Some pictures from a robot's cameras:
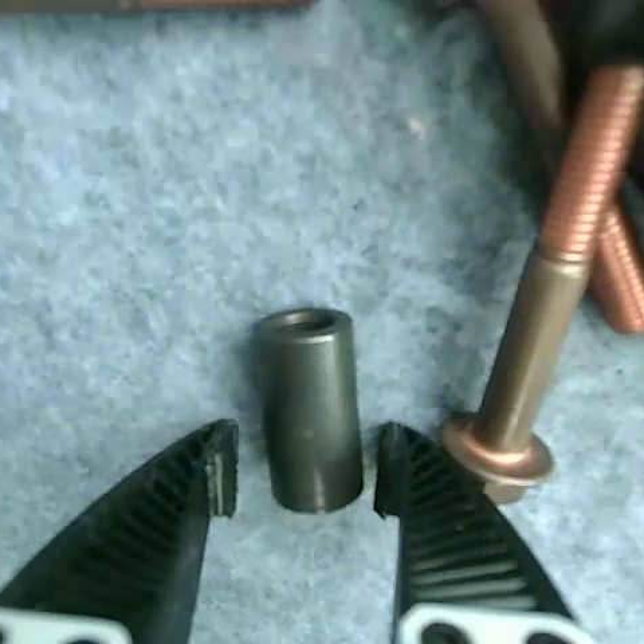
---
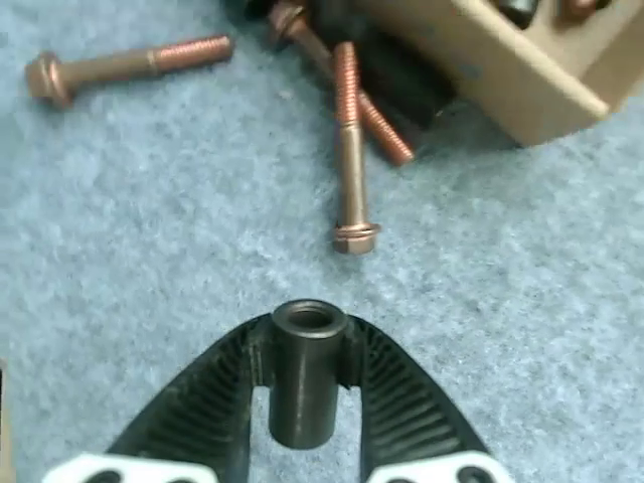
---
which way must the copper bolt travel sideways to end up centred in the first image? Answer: Left.
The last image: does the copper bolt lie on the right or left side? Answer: Left.
